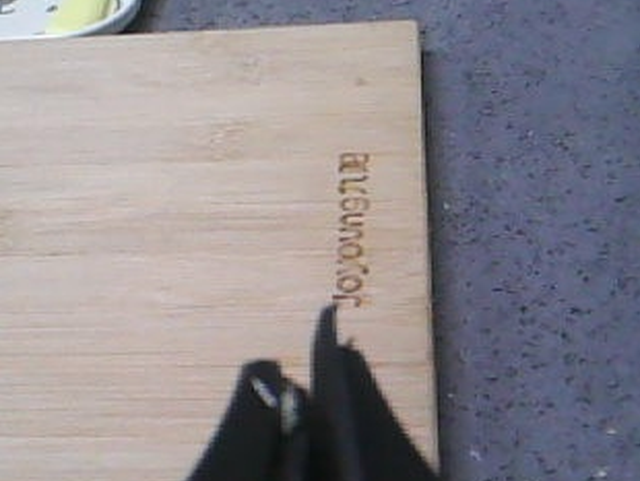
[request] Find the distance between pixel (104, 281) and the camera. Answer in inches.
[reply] Roughly 12.4 inches
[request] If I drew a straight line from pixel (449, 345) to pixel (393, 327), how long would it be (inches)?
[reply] Roughly 1.0 inches
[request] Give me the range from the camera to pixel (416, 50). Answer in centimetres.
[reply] Roughly 39.1 centimetres
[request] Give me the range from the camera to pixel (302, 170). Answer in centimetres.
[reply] Roughly 34.5 centimetres
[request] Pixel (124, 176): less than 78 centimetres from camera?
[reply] Yep
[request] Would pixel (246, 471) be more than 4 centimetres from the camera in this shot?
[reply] Yep
